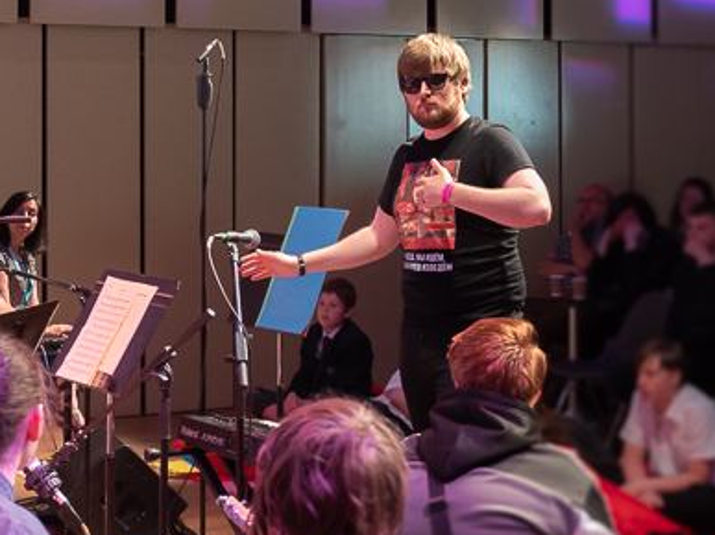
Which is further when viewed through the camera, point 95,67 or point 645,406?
point 645,406

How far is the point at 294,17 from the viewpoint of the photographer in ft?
16.9

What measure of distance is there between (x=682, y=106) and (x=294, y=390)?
2.55 metres

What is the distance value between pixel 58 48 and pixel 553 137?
1.64 m

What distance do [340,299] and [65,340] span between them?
0.78m

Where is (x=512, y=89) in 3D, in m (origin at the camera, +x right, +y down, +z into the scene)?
(0.52, -0.59, 5.23)

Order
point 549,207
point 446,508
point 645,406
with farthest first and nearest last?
point 645,406, point 549,207, point 446,508

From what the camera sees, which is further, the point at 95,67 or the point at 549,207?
the point at 95,67

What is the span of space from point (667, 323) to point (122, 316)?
3.59 meters

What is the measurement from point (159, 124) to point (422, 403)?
1.63 meters

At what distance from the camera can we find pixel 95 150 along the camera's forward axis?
506 centimetres

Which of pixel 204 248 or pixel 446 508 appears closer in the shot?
pixel 446 508

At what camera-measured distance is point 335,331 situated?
4464mm

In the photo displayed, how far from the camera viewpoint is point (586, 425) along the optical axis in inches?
261

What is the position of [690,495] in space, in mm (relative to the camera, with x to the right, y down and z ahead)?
(1308, 897, 6098)

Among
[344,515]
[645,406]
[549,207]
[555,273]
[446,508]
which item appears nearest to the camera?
[344,515]

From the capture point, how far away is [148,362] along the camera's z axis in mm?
4260

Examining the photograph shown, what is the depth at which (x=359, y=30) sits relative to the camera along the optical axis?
510 centimetres

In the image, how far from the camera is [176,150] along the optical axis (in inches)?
199

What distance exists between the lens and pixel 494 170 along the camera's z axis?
3863mm

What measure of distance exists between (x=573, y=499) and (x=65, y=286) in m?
2.50

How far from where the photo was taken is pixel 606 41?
18.9ft

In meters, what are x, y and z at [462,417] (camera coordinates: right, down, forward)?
(0.20, 0.28, 2.93)
